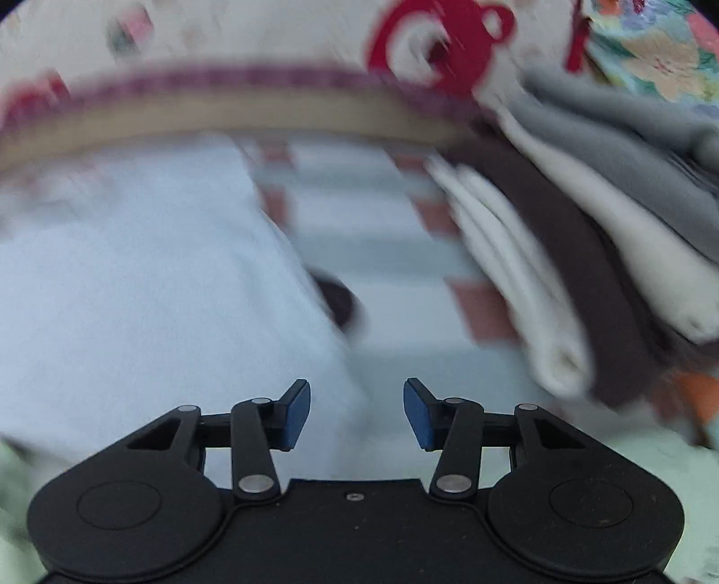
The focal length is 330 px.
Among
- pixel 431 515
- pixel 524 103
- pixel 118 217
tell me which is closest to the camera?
pixel 431 515

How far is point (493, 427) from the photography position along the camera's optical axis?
0.08 meters

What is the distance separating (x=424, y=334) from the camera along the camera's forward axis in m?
0.26

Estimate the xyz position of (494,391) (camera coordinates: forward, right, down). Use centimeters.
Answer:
(23.2, 10.7, 6.3)

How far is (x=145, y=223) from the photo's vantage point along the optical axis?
0.30 m

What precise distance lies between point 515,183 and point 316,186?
0.23m

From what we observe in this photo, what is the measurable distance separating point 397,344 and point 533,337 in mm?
116

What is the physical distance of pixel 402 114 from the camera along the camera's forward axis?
17.46 inches

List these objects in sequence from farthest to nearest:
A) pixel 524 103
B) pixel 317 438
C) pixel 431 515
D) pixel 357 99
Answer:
pixel 357 99 → pixel 524 103 → pixel 317 438 → pixel 431 515

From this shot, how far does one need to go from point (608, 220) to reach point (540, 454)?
22.3 cm

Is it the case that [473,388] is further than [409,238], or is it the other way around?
[409,238]

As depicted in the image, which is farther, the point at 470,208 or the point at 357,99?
the point at 357,99

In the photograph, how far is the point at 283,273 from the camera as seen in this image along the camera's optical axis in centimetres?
27.4

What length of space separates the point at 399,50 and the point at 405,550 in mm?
506

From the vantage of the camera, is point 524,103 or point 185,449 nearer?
point 185,449

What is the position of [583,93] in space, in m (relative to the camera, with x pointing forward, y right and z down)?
(0.183, 0.192, -0.181)

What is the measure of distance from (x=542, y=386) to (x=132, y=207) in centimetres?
46.1

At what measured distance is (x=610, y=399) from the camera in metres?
0.17

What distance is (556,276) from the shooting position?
0.23 metres

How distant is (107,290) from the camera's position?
0.24 m

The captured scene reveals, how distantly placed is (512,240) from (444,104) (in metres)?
0.29

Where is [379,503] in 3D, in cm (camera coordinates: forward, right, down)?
(5.2, 0.4, 3.5)

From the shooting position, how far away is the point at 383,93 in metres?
0.41
